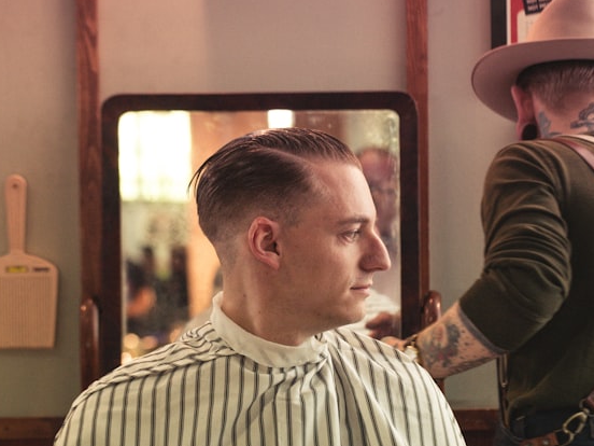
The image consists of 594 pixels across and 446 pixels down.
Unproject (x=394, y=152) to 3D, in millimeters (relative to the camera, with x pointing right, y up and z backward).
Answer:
(297, 216, -2643)

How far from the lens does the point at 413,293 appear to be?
264cm

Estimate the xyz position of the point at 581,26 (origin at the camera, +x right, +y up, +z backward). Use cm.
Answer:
(63, 44, -193)

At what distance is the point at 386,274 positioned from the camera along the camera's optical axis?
265 cm

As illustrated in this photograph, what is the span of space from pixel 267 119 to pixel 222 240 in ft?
4.35

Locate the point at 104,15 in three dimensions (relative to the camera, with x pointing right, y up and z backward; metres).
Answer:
(-0.61, 0.65, -2.69)

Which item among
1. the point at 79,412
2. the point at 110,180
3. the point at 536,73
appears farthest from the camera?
the point at 110,180

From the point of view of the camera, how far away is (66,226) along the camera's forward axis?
2724 mm

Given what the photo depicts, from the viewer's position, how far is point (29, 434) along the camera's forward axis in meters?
2.70

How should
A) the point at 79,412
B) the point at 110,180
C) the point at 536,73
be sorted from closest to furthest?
1. the point at 79,412
2. the point at 536,73
3. the point at 110,180

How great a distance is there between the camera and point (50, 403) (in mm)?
2739

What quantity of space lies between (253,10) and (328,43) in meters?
0.26

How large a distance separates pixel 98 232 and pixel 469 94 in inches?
49.5

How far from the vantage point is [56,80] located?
8.89 feet

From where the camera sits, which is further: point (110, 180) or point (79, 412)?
point (110, 180)

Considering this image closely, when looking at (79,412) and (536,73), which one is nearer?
(79,412)

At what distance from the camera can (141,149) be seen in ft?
8.55

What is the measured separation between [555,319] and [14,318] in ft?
5.68

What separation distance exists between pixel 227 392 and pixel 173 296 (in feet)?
4.21

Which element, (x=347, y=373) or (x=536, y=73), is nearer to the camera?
(x=347, y=373)

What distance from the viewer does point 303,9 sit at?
2742mm

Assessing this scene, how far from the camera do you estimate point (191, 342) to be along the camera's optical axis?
1.43 metres

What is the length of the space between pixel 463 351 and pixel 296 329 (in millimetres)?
485
